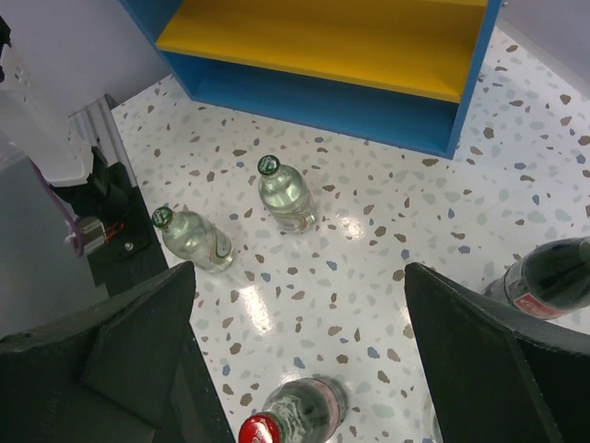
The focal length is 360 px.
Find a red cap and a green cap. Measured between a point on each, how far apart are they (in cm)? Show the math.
Red cap: at (259, 429), depth ~ 22.2 cm
Green cap: at (162, 214), depth ~ 43.5 cm
Offset in the image plane ~ 19.9 cm
Depth offset = 43.5 - 22.2 = 21.3 cm
Distance = sqrt(offset in the image plane**2 + depth offset**2) = sqrt(19.9**2 + 21.3**2) = 29.1 cm
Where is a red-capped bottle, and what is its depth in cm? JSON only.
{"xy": [306, 410], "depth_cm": 28.6}
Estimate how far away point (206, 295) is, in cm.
56.8
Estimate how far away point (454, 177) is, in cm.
55.1
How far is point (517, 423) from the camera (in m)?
0.072
